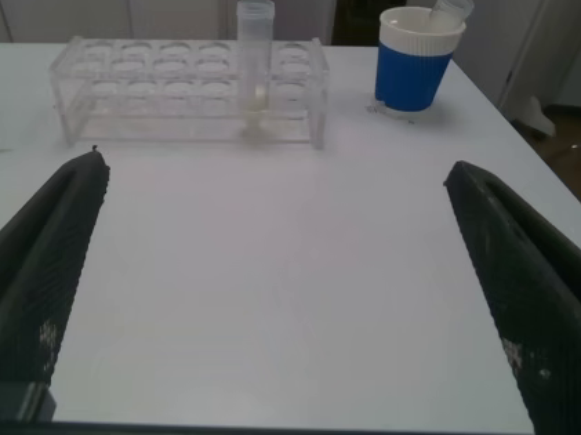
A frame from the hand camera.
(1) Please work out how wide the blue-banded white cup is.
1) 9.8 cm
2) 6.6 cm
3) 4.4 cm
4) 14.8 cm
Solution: 2)
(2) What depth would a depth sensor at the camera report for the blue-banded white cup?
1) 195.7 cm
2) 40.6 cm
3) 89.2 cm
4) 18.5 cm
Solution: 2)
